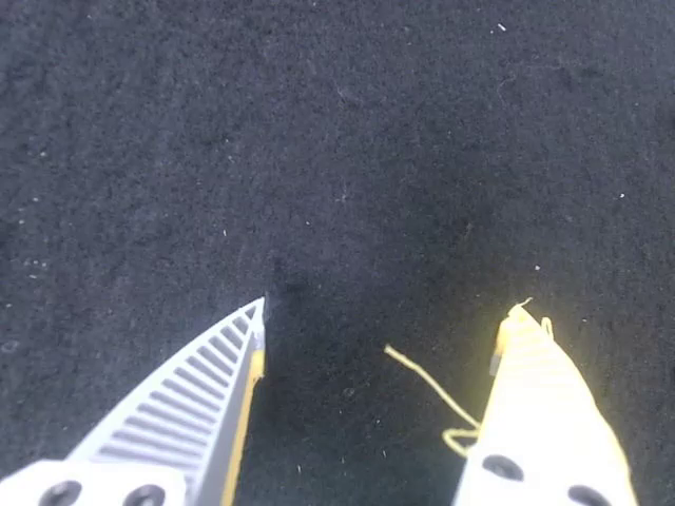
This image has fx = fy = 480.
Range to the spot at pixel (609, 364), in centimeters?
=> 18.3
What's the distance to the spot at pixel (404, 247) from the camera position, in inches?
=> 6.6
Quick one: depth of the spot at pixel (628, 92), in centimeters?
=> 21.0
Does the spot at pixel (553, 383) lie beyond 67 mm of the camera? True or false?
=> True
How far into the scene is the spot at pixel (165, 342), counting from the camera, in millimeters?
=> 142
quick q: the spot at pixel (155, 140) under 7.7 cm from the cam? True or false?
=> False
